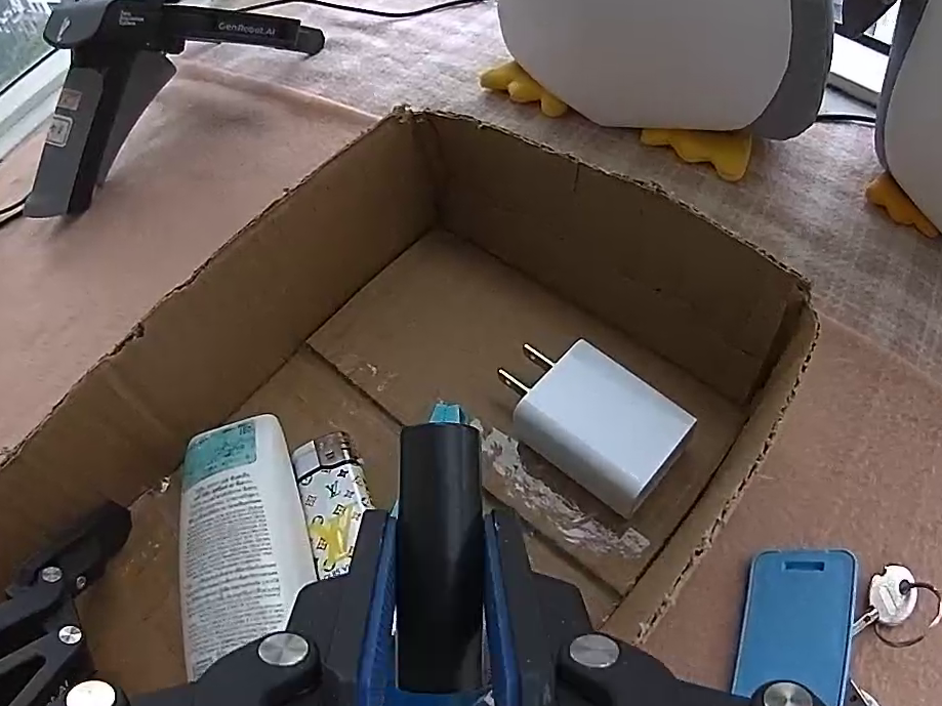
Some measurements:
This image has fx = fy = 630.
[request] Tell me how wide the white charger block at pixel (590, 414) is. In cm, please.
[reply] 4.7 cm
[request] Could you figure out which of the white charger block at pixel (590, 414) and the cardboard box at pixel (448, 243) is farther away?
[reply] I'd go with the cardboard box.
